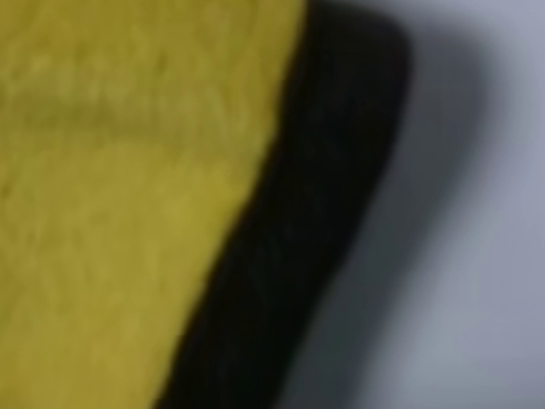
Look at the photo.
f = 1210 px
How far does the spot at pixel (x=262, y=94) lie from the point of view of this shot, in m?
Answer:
About 0.107 metres
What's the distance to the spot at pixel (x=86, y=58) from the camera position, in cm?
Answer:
About 10.3 centimetres
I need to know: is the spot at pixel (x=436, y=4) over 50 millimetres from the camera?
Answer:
Yes
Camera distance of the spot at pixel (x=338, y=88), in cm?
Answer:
About 11.0 centimetres
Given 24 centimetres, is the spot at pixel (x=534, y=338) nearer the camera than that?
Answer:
Yes
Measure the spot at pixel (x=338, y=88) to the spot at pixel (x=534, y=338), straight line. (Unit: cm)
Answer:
About 3.9 centimetres
